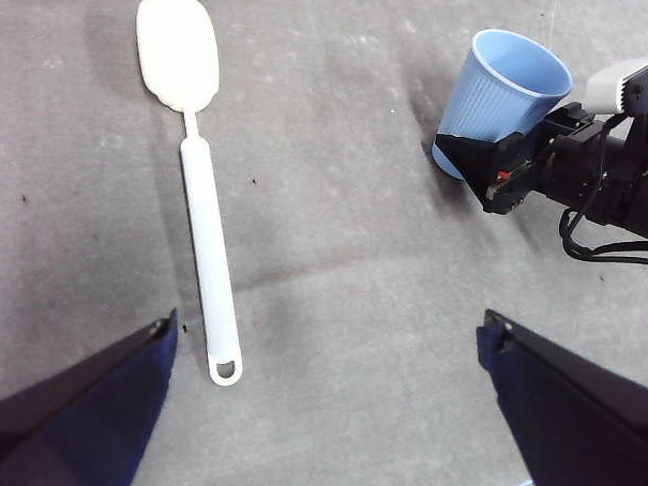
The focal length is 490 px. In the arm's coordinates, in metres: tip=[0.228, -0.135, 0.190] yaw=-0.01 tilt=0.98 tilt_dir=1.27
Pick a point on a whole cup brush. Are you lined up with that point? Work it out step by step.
Whole cup brush: at (202, 229)
Spot straight below the gripper: (206, 435)
Gap right in the image: about -0.022 m
Gap up in the image: about 0.118 m
Image right, in the arm's axes = (cos(yaw), sin(yaw)) = (cos(-0.01), sin(-0.01)) = (1.000, -0.010)
Image up, in the arm's axes = (-sin(yaw), cos(yaw)) = (0.010, 1.000)
Move = gap right * image right + gap up * image up = -0.022 * (1.000, -0.010) + 0.118 * (0.010, 1.000) = (-0.021, 0.118) m
Target = tip + move = (0.228, -0.135) + (-0.021, 0.118) = (0.207, -0.017) m
Length of the move = sqrt((-0.021)^2 + 0.118^2) = 0.120 m
Lined up (within 0.02 m)? 0.120 >= 0.02, so no
